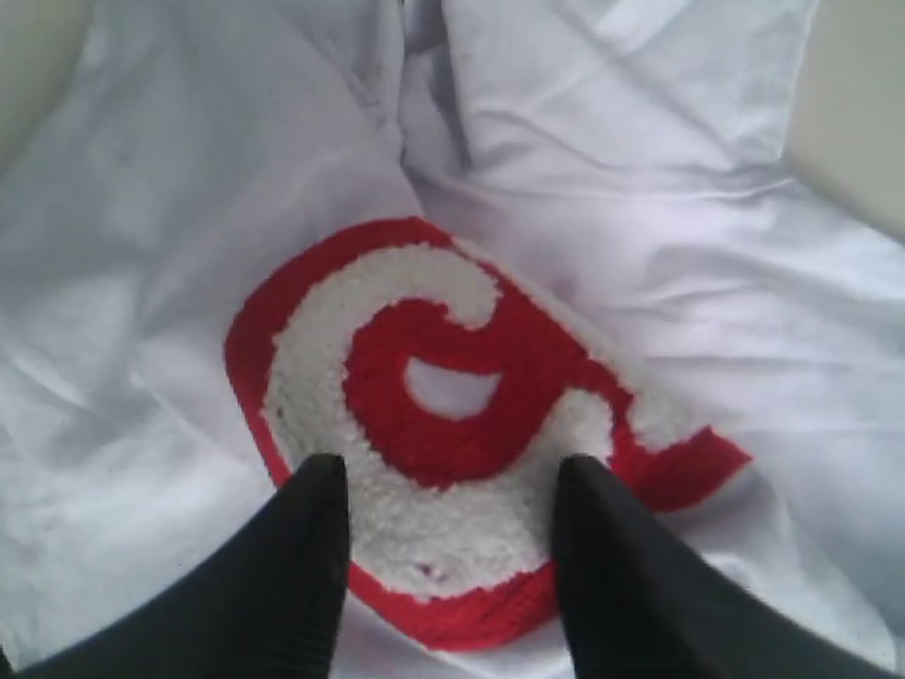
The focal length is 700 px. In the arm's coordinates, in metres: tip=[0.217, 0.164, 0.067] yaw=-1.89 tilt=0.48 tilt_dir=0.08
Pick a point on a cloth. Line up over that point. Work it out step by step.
Cloth: pixel (224, 133)
Spot straight below the gripper: (447, 498)
Error right in the image ≈ -0.062 m
Error up in the image ≈ 0.079 m
Image right, in the arm's axes = (cos(yaw), sin(yaw)) = (cos(-1.89), sin(-1.89)) = (-0.314, -0.949)
Image up, in the arm's axes = (-sin(yaw), cos(yaw)) = (0.949, -0.314)
Move = error right × image right + error up × image up = -0.062 × (-0.314, -0.949) + 0.079 × (0.949, -0.314) = (0.094, 0.034) m
Goal = tip + move = (0.217, 0.164) + (0.094, 0.034) = (0.311, 0.198) m
Distance to move = √(0.094² + 0.034²) = 0.100 m
Lined up before moving (within 0.02 m)? 0.100 ≥ 0.02, so no
